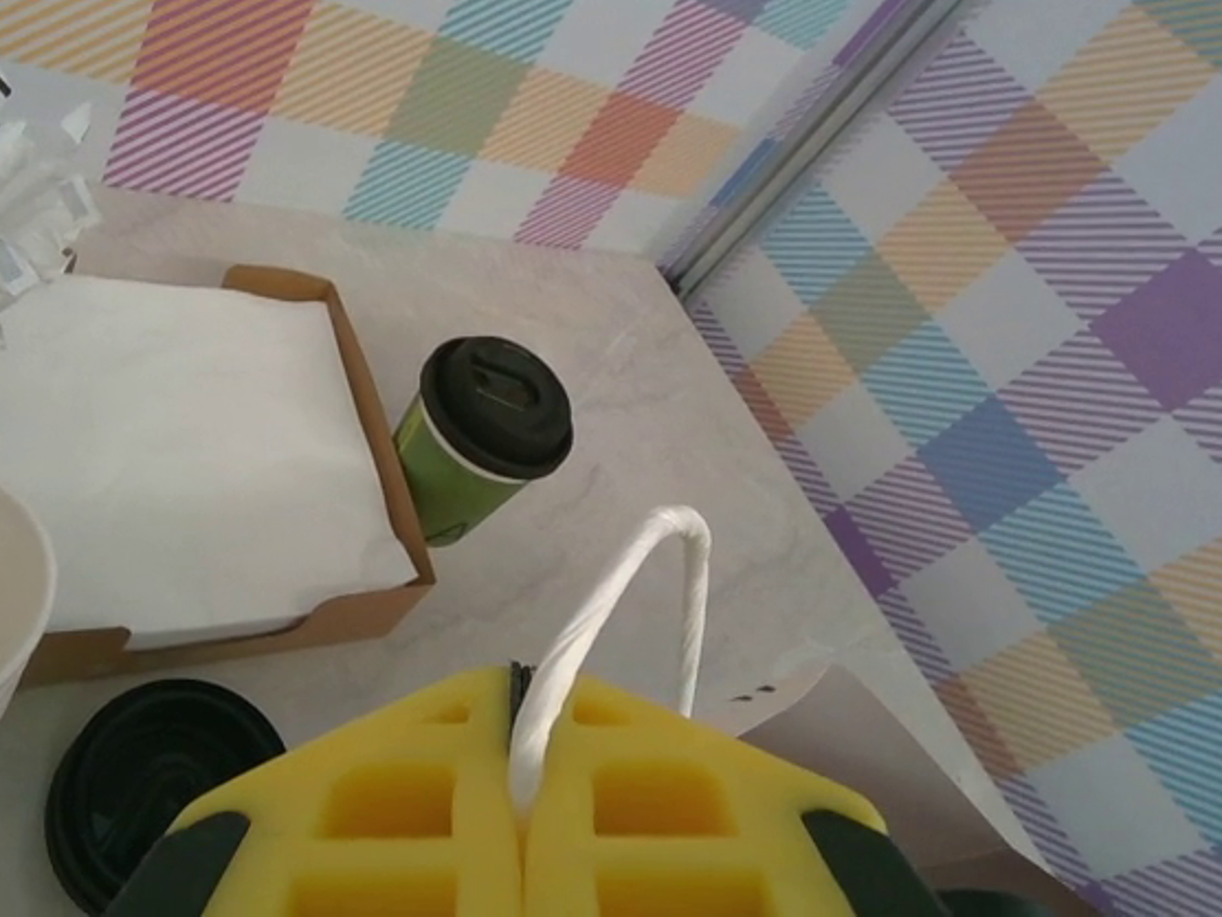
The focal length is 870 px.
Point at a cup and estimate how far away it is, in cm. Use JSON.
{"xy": [489, 421], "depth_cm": 42.5}
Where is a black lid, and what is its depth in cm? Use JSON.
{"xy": [170, 739], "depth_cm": 34.7}
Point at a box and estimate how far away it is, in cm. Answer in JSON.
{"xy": [69, 654], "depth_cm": 33.8}
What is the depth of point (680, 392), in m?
0.777
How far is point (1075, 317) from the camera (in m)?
0.689
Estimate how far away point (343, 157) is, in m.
0.626
